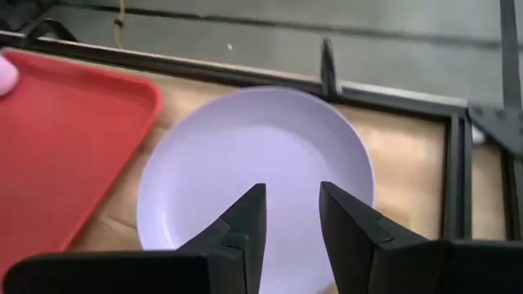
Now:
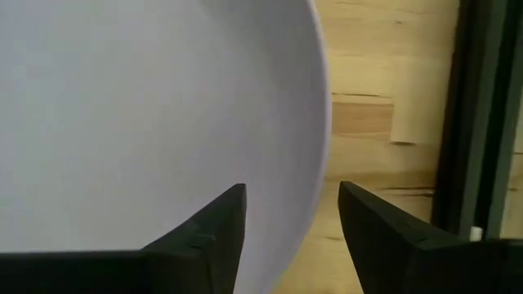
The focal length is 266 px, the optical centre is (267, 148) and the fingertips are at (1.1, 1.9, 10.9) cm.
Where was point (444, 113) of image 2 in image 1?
[437, 221]
